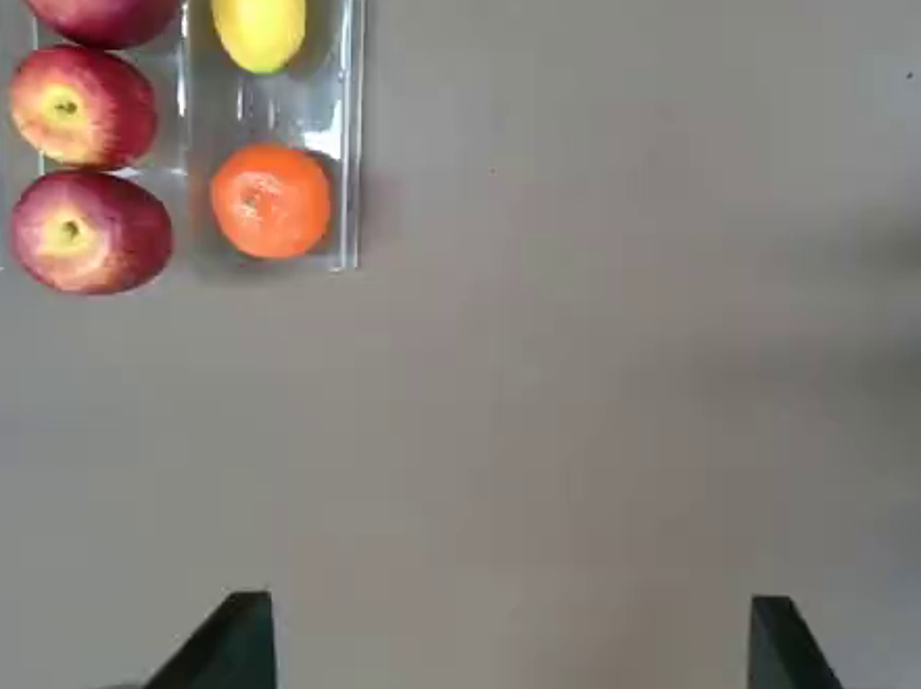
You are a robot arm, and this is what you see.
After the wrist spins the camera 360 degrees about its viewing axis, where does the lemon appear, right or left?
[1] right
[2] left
2
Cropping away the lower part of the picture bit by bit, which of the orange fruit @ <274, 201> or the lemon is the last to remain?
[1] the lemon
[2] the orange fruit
1
